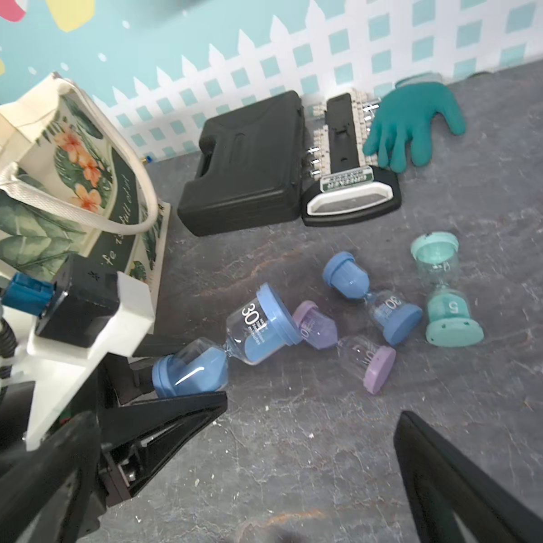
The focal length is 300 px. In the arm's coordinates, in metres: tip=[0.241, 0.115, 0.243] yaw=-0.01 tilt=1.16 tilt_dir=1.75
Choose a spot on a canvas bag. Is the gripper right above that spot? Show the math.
Canvas bag: pixel (48, 155)
Spot straight below the gripper: (355, 488)
Gap right in the image ≈ -0.223 m
Gap up in the image ≈ 0.253 m
Image right, in the arm's axes = (cos(yaw), sin(yaw)) = (cos(-0.01), sin(-0.01)) = (1.000, -0.010)
Image up, in the arm's axes = (-sin(yaw), cos(yaw)) = (0.010, 1.000)
Move = gap right * image right + gap up * image up = -0.223 * (1.000, -0.010) + 0.253 * (0.010, 1.000) = (-0.220, 0.255) m
New position = tip + move = (0.241, 0.115) + (-0.220, 0.255) = (0.021, 0.370) m
Length of the move = sqrt((-0.220)^2 + 0.255^2) = 0.337 m
Lined up (within 0.02 m)? 0.337 >= 0.02, so no
